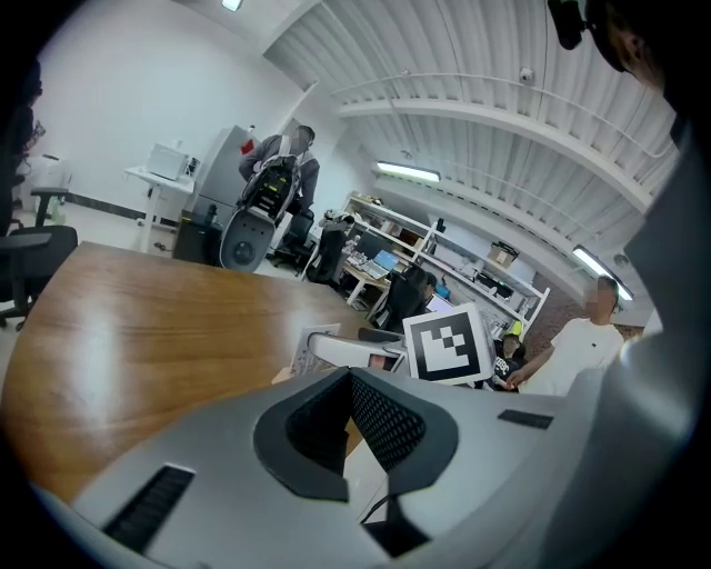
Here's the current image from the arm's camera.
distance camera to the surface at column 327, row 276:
191 cm.
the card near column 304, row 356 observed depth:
26 cm.
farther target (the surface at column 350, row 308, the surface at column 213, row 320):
The surface at column 350, row 308.
